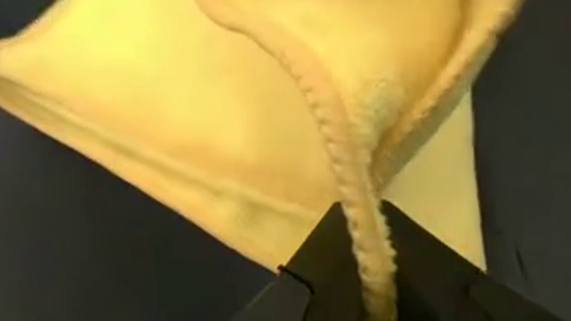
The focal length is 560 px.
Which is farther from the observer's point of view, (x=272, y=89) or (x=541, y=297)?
(x=272, y=89)

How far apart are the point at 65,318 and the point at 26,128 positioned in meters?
0.091

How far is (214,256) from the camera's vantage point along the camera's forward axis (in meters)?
0.194

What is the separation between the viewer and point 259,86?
0.211 meters

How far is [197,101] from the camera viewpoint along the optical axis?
0.219 meters

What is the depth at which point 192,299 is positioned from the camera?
0.190m

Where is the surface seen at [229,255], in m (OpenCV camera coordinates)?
(-0.019, 0.032, 0.192)

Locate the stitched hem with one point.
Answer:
(353, 169)

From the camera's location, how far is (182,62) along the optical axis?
22.9 centimetres

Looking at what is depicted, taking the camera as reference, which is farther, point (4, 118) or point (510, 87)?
point (4, 118)

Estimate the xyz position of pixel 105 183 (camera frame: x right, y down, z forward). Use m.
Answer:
(-0.071, 0.009, 0.221)

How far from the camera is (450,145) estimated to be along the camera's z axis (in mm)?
181

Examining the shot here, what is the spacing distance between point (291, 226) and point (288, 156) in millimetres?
25

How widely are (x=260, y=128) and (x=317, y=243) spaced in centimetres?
12.3

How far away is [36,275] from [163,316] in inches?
2.24

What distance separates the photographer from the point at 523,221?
0.168m

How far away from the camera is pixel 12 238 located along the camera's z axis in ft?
0.729

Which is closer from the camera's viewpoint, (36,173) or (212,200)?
(212,200)
